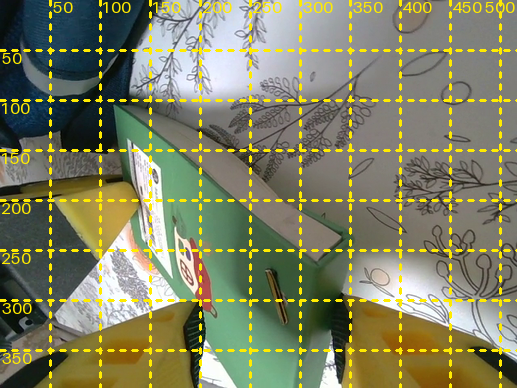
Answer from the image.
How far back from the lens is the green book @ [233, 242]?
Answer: around 9.8 cm
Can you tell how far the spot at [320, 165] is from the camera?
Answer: around 11.0 cm
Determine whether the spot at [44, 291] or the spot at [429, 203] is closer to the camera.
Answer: the spot at [429, 203]
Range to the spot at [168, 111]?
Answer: around 15.4 cm
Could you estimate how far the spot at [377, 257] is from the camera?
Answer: around 10.8 cm
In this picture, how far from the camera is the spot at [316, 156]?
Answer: around 11.0 cm
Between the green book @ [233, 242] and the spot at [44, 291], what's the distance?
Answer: around 10.6 cm
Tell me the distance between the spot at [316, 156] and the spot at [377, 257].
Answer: around 4.1 cm
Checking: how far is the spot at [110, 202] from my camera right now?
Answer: around 15.6 cm
